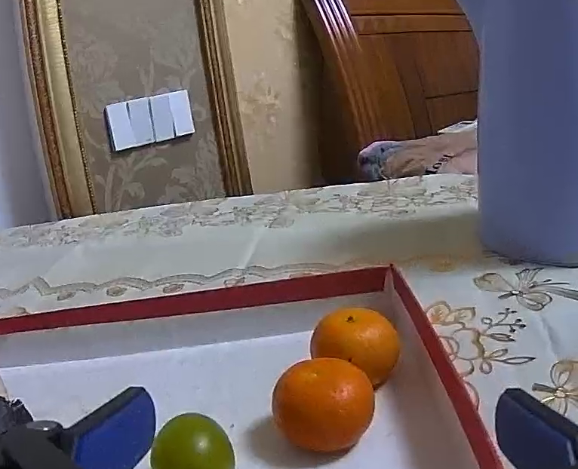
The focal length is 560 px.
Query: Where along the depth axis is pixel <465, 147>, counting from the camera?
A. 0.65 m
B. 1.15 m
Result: B.
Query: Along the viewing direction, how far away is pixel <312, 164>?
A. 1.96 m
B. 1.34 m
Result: B.
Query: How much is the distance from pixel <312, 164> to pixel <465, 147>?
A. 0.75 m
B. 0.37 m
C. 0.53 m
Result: B.
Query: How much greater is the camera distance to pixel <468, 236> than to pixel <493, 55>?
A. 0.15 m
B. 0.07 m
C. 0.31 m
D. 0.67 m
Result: B.
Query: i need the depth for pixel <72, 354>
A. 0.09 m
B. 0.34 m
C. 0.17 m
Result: B.
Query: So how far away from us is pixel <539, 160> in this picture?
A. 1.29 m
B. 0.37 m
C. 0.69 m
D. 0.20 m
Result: B.
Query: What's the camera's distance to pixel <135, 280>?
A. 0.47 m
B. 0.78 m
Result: A.
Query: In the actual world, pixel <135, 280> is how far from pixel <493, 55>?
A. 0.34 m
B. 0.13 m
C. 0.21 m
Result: A.
